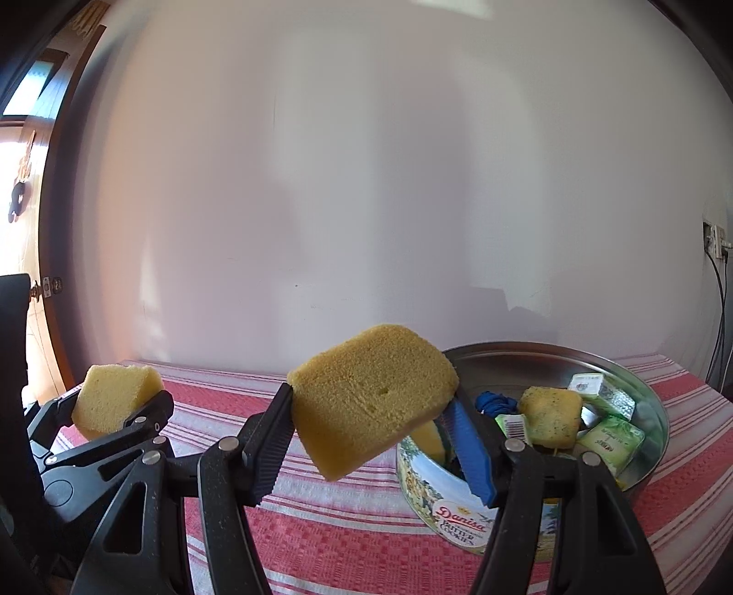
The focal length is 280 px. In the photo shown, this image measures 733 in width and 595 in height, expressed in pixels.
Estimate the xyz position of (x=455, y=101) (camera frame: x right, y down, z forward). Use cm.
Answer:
(13.0, -30.3, 30.4)

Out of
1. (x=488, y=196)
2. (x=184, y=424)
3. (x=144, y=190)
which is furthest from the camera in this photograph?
(x=144, y=190)

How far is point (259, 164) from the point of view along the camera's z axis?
14.59 inches

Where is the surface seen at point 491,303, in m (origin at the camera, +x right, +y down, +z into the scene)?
(0.181, -0.015, 0.373)

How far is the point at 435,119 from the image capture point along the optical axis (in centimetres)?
31.8

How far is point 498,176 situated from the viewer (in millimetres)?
328

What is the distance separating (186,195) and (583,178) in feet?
2.166

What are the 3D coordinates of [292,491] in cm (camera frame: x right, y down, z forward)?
(-5.9, 14.9, 19.8)

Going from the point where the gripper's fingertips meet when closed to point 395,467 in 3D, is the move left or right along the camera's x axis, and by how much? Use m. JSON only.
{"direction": "right", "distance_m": 0.027}

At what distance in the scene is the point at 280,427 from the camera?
88mm

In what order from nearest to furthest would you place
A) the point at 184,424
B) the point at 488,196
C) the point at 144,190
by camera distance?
1. the point at 184,424
2. the point at 488,196
3. the point at 144,190

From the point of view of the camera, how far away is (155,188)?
1.312ft

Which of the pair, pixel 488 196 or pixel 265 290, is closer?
pixel 488 196

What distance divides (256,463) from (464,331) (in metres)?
0.365

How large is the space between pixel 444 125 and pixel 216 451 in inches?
16.68

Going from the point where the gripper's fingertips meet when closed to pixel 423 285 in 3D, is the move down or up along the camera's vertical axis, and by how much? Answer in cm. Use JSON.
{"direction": "up", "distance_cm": 7.6}

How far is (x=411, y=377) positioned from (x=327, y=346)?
0.325m

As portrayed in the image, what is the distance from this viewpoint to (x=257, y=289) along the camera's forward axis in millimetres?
417

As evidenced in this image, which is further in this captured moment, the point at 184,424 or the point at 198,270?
the point at 198,270

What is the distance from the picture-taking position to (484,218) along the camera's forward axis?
0.347m

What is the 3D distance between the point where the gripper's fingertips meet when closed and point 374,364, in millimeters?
25

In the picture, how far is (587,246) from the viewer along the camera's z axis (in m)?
0.328

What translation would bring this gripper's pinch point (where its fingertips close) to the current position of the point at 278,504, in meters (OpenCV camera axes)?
(-0.069, 0.116, 0.053)

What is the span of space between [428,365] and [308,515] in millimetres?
163

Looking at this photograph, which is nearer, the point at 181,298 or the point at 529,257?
the point at 529,257

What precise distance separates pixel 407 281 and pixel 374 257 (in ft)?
0.181

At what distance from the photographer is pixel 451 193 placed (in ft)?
1.135
